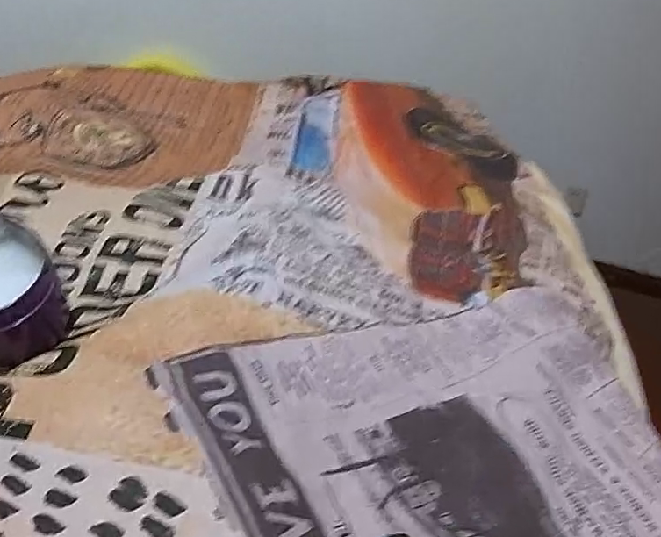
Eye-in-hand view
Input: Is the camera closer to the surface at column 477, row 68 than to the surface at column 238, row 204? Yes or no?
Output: No
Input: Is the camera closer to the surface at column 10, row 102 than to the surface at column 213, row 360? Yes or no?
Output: No
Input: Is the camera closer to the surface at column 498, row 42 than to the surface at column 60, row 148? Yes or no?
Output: No
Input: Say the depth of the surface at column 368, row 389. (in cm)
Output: Approx. 24.4 cm
